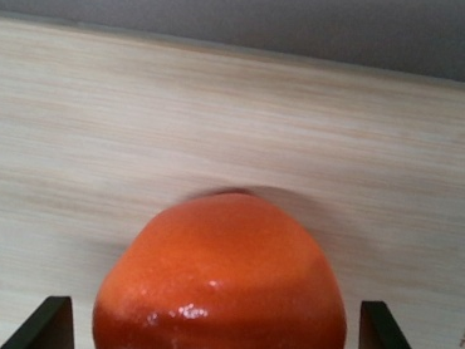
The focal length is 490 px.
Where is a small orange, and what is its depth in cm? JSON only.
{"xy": [220, 314], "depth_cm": 12.3}
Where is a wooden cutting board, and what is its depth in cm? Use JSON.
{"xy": [93, 124], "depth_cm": 16.7}
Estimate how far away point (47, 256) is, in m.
0.187
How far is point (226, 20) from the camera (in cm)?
16.2
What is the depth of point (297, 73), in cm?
15.3
